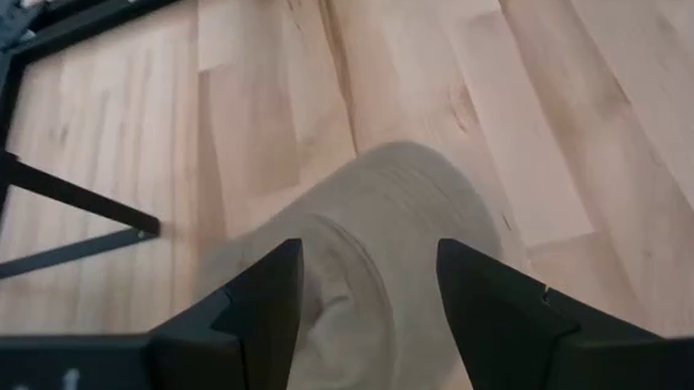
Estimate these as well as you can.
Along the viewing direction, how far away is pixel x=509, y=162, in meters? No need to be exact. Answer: 0.27 m
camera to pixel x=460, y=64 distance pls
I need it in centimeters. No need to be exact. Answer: 31 cm
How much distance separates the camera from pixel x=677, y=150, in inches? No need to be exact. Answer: 10 in
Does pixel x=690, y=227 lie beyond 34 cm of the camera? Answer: No
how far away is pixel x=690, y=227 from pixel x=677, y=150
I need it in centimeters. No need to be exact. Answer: 5 cm
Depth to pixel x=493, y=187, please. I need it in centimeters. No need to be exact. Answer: 26 cm
